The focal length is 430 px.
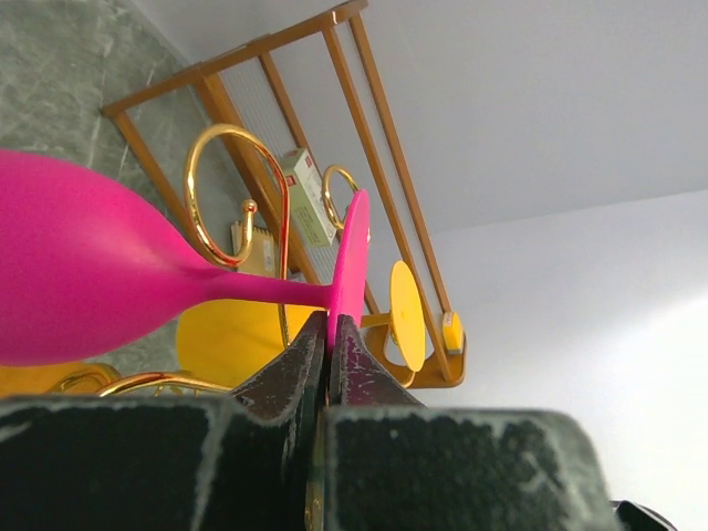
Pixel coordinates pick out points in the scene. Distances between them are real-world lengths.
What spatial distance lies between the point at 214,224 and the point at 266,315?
35.8 centimetres

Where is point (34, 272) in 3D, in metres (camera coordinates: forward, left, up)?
(0.126, 0.094, -0.001)

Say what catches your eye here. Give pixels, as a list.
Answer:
- pink wine glass (77,277)

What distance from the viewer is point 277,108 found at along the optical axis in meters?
0.547

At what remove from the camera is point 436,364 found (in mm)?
629

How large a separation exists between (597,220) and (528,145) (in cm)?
26.8

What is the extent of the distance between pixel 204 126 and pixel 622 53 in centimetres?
60.8

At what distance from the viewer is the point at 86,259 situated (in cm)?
13.2

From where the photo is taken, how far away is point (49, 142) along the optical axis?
1.406 feet

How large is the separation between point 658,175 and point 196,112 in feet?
2.716

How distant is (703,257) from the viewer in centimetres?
79.5

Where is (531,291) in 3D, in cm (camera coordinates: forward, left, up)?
(90.1, -37.3, -4.8)

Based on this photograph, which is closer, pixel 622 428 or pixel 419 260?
pixel 419 260

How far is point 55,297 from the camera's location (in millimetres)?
130

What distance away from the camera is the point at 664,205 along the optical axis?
85.8cm

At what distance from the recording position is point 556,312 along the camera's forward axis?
0.865 m

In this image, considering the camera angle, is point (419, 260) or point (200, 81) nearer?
point (200, 81)
